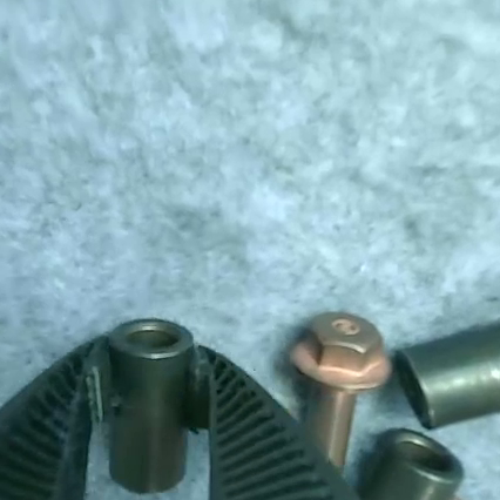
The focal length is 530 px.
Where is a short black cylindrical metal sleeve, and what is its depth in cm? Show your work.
Pixel: (471, 375)
Opposite edges: (463, 333), (483, 415)
Size in pixels = sqrt((483 - 463)**2 + (415 - 333)**2) = 84 px
Physical size ~ 1.7 cm
Distance = focal length * physical size / size in pixels = 530 * 1.7 / 84 = 10.7 cm
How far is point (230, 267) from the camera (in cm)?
11.5
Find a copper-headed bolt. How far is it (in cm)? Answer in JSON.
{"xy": [340, 355], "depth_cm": 10.5}
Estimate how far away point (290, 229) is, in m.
0.11
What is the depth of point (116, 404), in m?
0.11
